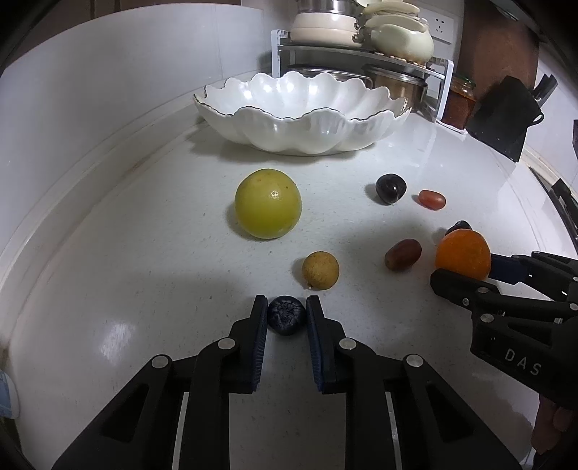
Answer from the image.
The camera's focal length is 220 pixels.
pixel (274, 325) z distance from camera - 10.7 cm
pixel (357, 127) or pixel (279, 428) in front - pixel (279, 428)
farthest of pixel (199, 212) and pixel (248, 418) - pixel (199, 212)
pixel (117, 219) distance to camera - 18.1 cm
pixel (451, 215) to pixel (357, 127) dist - 12.8 cm
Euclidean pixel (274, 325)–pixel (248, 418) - 5.4 cm
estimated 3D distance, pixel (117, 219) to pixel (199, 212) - 10.0 cm
